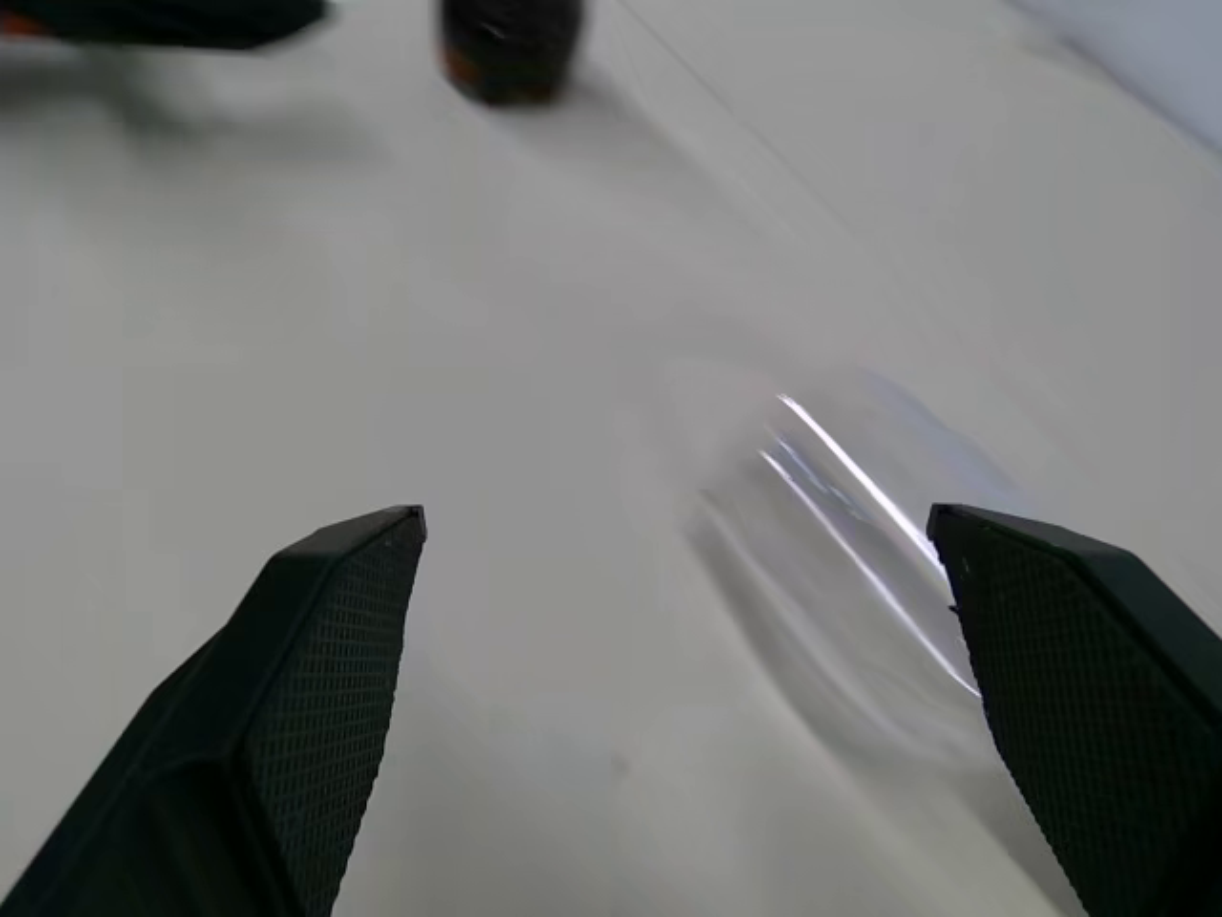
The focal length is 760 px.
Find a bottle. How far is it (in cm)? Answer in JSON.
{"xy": [506, 48], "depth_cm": 31.8}
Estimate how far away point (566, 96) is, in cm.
36.1
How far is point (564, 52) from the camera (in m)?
0.334
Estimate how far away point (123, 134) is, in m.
0.258
